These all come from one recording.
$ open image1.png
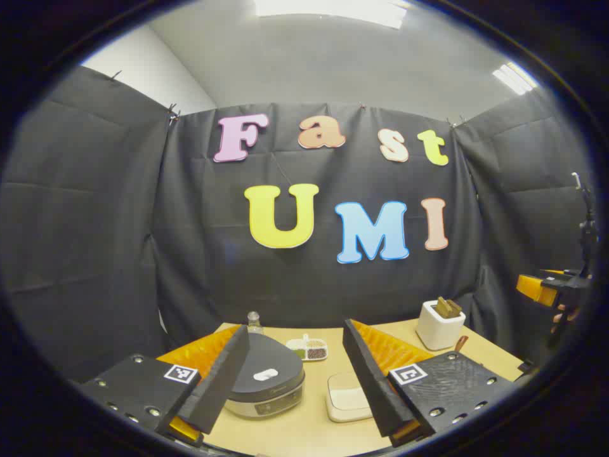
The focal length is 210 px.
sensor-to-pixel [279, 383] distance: 283 millimeters.
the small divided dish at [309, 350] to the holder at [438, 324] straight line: 498 millimeters.
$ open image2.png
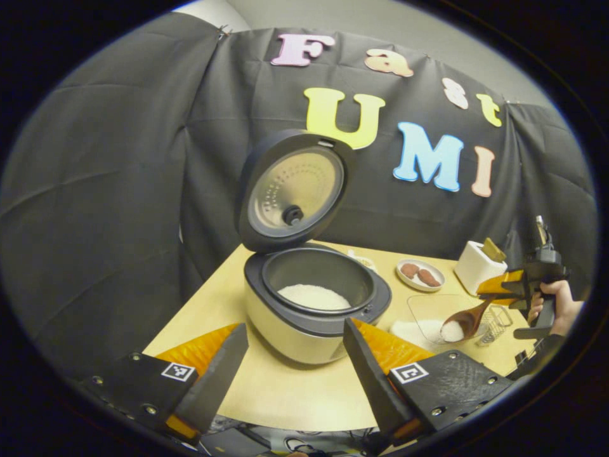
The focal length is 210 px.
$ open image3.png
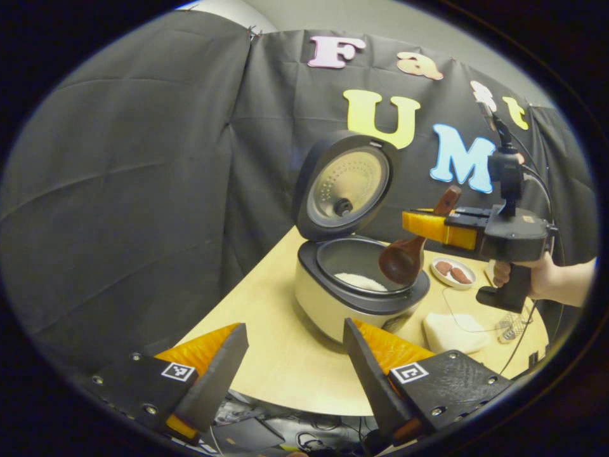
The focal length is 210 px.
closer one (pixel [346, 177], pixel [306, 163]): Pixel [306, 163].
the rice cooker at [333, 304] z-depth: 308 millimeters.
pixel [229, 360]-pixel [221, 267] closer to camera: Pixel [229, 360].
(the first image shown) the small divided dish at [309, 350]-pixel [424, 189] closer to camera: The small divided dish at [309, 350].
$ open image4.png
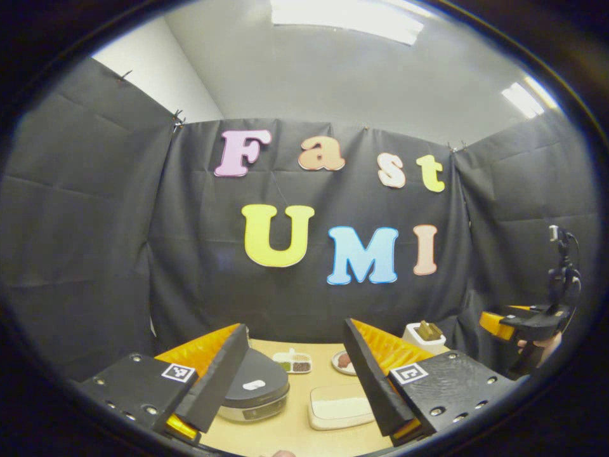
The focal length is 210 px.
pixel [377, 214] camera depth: 1006 millimeters.
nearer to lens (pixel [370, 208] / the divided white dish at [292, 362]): The divided white dish at [292, 362].
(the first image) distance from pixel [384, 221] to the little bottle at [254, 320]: 748 millimeters.
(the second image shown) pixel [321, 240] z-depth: 900 millimeters.
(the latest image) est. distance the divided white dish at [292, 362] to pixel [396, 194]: 1077 millimeters.
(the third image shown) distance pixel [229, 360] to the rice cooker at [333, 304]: 245 millimeters.
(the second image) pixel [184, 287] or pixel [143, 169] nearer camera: Pixel [143, 169].
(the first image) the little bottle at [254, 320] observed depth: 598 millimeters.
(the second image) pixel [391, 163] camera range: 777 millimeters.
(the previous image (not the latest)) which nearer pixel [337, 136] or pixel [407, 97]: Pixel [337, 136].
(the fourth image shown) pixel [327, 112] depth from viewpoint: 2116 millimeters.
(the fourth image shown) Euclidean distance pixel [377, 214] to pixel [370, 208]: 53 millimeters.
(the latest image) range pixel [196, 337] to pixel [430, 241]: 1416 millimeters.
